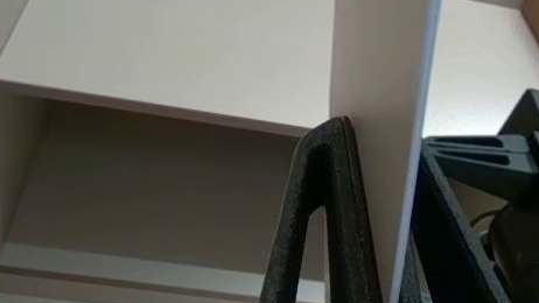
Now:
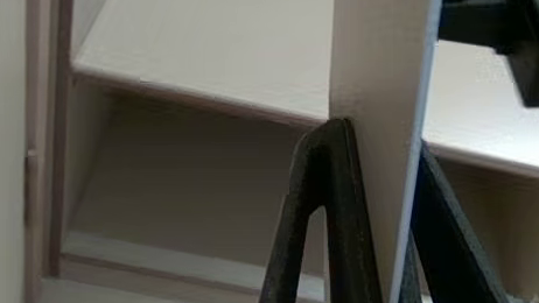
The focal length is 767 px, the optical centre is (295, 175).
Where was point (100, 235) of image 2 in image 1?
[38, 245]
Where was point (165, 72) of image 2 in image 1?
[88, 78]
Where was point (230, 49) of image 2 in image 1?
[155, 50]
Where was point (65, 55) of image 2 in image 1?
out of view
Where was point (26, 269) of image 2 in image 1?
out of view
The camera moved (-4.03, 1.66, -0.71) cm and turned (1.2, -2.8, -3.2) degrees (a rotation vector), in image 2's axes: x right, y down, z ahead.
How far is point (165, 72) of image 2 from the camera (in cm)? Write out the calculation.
In image 1: (88, 78)
Lens distortion: small
Corrected for the turn = (88, 78) rotated by (-1.2, 2.8, 3.2) degrees = (133, 85)
Shift in x = 133 - 165 = -32 px
Pixels from centre = 133 - 295 = -162 px
Depth = (focal length × move right - pixels from centre × move ahead) / shift = (767 × (-4.03) - (-162) × (-0.71)) / (-32) = (-3091.01 - 115.02) / (-32) = -3206.03 / (-32) = 100.2 cm
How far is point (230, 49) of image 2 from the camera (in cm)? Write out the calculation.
In image 1: (155, 50)
Lens distortion: small
Corrected for the turn = (155, 50) rotated by (-1.2, 2.8, 3.2) degrees = (200, 61)
Shift in x = 200 - 230 = -30 px
Pixels from centre = 200 - 295 = -95 px
Depth = (focal length × move right - pixels from centre × move ahead) / shift = (767 × (-4.03) - (-95) × (-0.71)) / (-30) = (-3091.01 - 67.45) / (-30) = -3158.46 / (-30) = 105.3 cm
